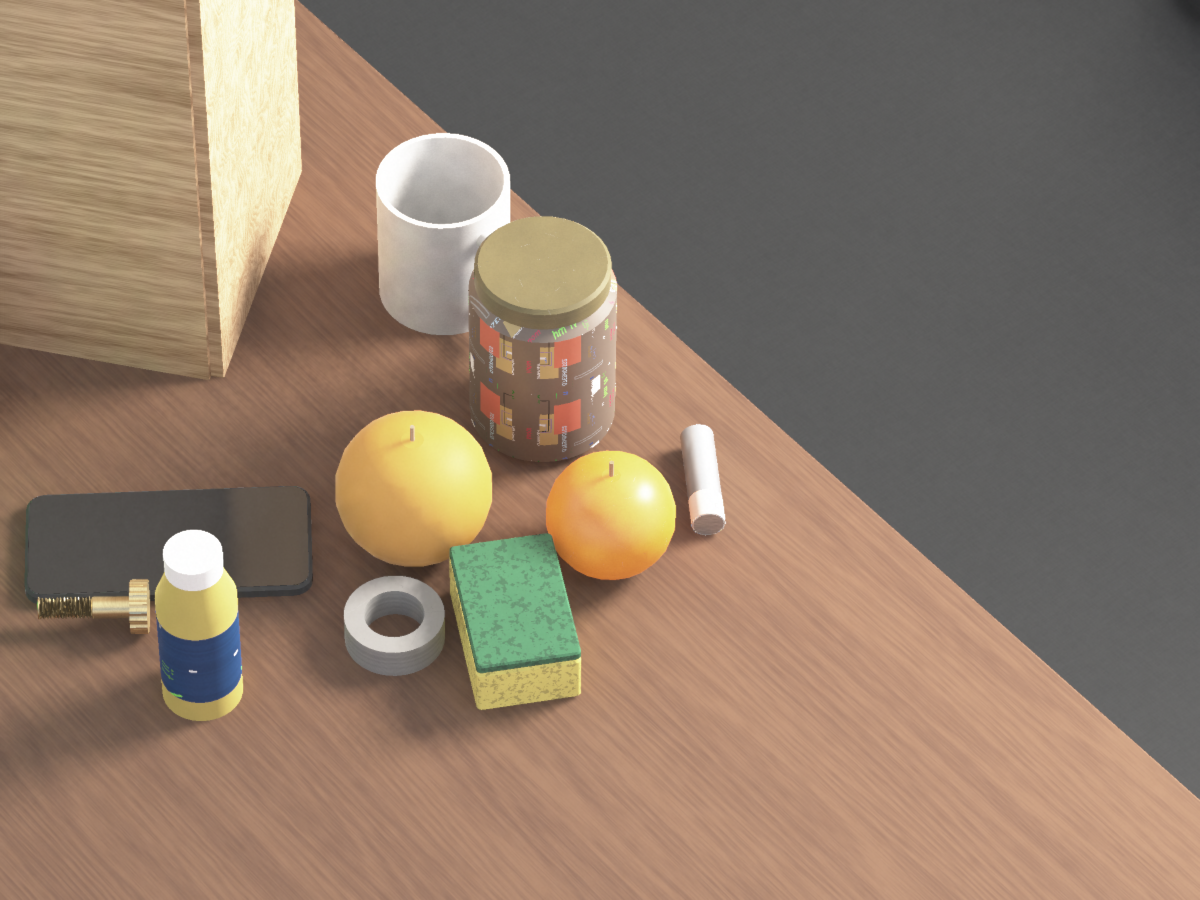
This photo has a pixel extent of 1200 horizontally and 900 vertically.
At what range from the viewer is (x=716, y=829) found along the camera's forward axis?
2.682m

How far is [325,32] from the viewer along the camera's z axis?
10.092 ft

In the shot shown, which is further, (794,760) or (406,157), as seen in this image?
(406,157)

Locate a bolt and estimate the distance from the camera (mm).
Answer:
[104,607], 2753 mm

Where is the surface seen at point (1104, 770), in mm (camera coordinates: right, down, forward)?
(262, 166, 2710)

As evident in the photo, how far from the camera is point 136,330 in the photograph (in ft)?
9.420

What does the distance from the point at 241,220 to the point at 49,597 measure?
0.800 ft

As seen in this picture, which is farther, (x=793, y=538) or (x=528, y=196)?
(x=528, y=196)

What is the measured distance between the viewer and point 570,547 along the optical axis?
9.056 ft

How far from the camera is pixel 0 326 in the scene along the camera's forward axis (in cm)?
289.5

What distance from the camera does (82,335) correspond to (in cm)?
288.5

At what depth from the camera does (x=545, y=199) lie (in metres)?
3.887

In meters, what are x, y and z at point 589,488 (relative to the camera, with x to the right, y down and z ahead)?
(-0.006, 0.020, 2.754)

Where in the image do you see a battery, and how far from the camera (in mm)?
(702, 480), 2818 mm

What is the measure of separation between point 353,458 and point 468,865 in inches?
9.38

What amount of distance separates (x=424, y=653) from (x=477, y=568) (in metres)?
0.053

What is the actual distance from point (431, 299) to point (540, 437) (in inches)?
4.63

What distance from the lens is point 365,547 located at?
2773mm
